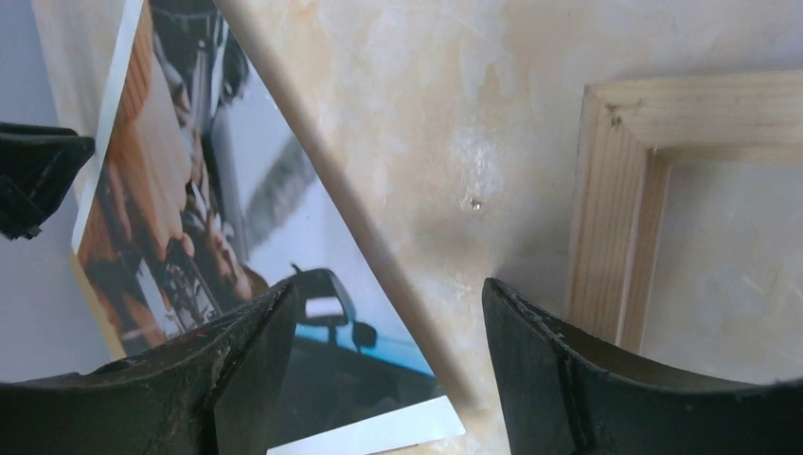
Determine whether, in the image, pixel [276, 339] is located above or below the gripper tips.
below
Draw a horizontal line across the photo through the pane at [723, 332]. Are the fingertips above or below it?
above
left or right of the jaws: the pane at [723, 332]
right
